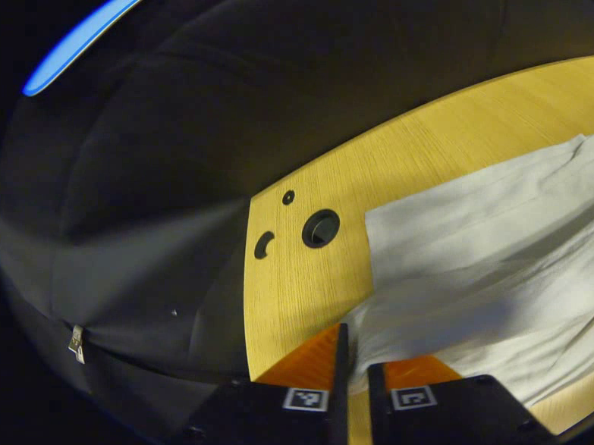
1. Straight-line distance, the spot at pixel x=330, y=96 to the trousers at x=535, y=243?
The distance is about 0.27 m.
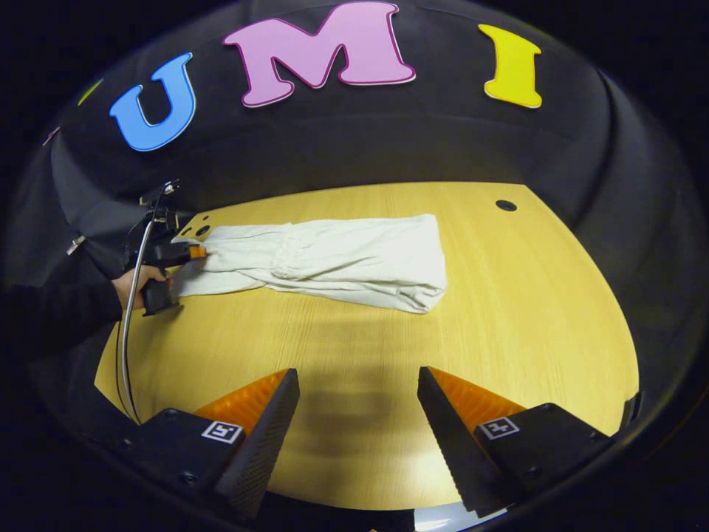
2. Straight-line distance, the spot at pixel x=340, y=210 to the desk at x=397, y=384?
The distance is about 0.44 m.
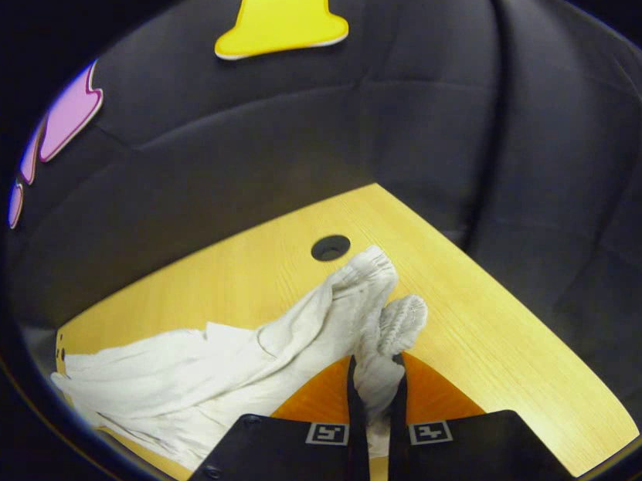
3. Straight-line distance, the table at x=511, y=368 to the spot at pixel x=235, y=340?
The distance is about 0.26 m.
